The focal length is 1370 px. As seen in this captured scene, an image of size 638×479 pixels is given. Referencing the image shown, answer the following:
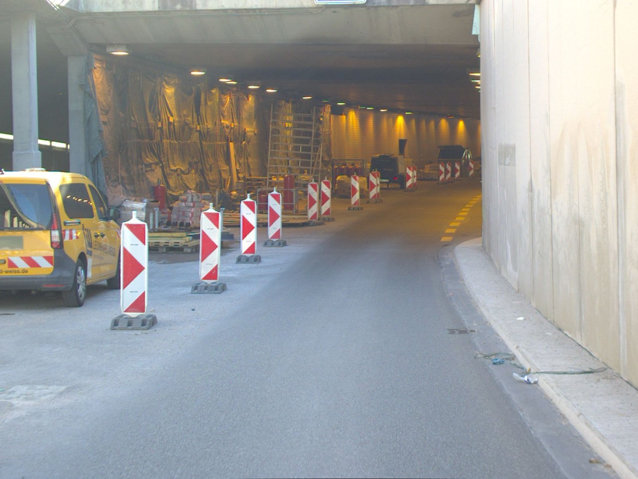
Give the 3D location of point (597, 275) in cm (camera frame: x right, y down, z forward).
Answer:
(250, 32, 1223)

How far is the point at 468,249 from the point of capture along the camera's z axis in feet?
91.4

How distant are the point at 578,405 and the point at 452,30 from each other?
20.8 meters

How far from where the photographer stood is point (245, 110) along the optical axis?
49095 mm

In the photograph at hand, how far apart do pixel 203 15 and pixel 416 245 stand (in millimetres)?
6823

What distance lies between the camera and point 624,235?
1079 centimetres

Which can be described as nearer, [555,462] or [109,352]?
[555,462]

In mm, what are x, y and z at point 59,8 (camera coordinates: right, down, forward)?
(-5154, -4543, 27172)

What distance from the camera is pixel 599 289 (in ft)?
40.0

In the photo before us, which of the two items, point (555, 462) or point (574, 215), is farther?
point (574, 215)

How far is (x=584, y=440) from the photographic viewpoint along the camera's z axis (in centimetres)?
880

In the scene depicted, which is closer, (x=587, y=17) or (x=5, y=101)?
(x=587, y=17)

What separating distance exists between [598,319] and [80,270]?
7564 millimetres

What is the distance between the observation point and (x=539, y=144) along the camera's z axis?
16.7 meters

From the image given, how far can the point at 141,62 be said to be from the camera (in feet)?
114

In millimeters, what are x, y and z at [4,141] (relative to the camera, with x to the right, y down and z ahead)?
(-8902, -2743, 38856)

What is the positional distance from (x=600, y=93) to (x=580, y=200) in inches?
67.1

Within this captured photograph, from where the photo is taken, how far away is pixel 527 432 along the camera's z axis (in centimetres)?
912

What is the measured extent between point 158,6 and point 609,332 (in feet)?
62.3

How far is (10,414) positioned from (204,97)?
33.7m

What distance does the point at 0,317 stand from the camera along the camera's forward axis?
1642cm

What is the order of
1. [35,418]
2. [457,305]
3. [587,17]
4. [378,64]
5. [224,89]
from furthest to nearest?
1. [224,89]
2. [378,64]
3. [457,305]
4. [587,17]
5. [35,418]

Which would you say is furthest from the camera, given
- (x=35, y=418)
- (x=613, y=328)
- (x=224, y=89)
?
(x=224, y=89)
